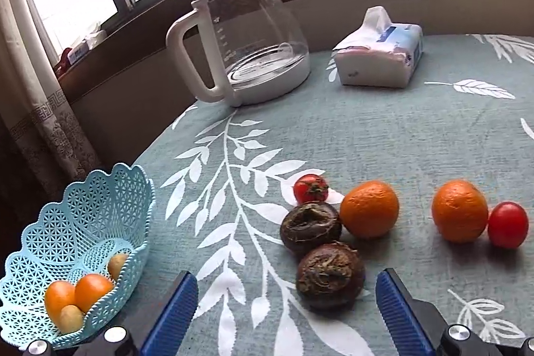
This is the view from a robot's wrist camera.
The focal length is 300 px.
Would a sticker reading 'bigger of the pair' be misplaced if it went on the orange at x=368, y=207 rather than the tissue pack? Format: JSON
Answer: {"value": "yes"}
If an opening were sized for the red tomato at x=506, y=227 but the tissue pack needed to pass through, would it be too narrow or too wide? Format: JSON
Answer: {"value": "too narrow"}
When the wrist drifts left in the image from above the orange at x=368, y=207, is it going toward or away from the red tomato at x=506, y=227? Format: JSON
Answer: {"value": "away from"}
Would you need to subtract from the tissue pack's x-coordinate to reach the centre's x? Format: JSON
Answer: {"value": "yes"}
Suppose the arm on whichever side of the frame is closer handles the tissue pack. Is that the right-side arm? Format: JSON
Answer: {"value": "yes"}
In pixel coordinates with the origin at the top-left and y increasing downward, which has the smaller y value: the tissue pack or the red tomato at x=506, y=227? Format: JSON
Answer: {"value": "the tissue pack"}
